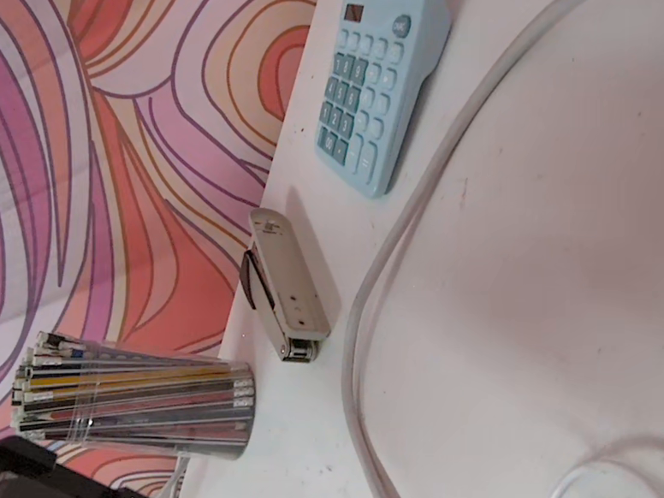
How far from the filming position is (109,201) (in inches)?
22.92

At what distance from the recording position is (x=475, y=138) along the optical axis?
1.024 feet

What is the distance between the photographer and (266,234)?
48.8 centimetres

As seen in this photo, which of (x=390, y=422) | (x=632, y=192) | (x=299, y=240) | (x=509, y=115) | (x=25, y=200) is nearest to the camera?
(x=632, y=192)

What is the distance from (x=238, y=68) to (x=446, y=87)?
1.031 ft

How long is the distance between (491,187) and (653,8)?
94 millimetres

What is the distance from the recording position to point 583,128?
251mm

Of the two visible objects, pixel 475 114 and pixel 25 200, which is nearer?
pixel 475 114

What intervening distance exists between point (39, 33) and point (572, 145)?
481 mm

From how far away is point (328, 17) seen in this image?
534mm

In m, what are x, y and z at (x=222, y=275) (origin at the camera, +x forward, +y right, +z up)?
(0.649, -0.129, -0.030)

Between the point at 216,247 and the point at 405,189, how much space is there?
33.0cm

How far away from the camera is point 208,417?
0.48m

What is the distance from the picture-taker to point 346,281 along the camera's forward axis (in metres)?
0.40

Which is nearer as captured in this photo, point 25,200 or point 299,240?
point 299,240

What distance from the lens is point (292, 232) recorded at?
0.49 meters

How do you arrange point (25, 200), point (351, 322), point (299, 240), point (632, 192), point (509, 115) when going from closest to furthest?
1. point (632, 192)
2. point (509, 115)
3. point (351, 322)
4. point (299, 240)
5. point (25, 200)

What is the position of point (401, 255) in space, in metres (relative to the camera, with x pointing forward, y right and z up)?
(0.350, 0.040, -0.005)

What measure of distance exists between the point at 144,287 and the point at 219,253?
90mm

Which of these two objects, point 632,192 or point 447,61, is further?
point 447,61

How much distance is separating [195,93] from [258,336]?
0.24m

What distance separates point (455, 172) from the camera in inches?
12.62

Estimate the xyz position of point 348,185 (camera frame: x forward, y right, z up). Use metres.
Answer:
(0.429, 0.010, 0.043)
